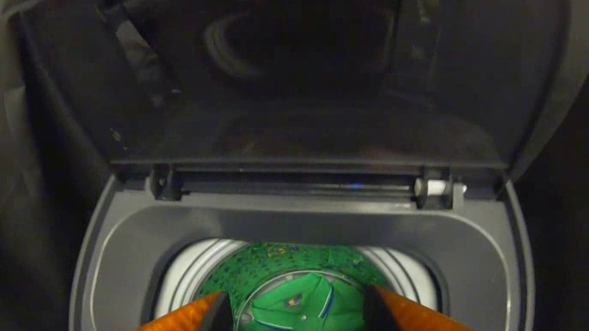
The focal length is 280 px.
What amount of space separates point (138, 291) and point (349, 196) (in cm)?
24.2

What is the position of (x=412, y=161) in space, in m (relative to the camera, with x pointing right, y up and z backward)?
(0.095, 0.005, -0.208)

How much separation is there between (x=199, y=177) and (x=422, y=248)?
0.738 feet

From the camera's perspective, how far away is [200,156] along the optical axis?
235 mm

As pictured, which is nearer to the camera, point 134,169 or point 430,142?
point 430,142

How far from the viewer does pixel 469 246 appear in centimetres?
18.8

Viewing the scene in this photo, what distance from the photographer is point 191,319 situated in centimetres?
10.7

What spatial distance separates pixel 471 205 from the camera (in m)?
0.203

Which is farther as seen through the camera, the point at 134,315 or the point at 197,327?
the point at 134,315

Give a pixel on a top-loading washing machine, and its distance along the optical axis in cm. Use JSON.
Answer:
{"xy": [297, 227], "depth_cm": 23.5}

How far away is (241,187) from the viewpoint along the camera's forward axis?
9.75 inches

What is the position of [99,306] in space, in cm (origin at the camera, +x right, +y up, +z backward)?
(-19.0, -15.1, -17.8)

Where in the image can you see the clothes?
(301, 330)

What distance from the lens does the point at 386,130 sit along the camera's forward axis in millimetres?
192

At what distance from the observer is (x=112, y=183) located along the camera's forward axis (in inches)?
9.88

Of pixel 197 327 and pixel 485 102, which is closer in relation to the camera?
pixel 197 327

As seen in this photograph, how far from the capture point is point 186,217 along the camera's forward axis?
244 mm

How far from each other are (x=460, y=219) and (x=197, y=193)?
0.236 m

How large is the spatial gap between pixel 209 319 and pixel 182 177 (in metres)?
0.174
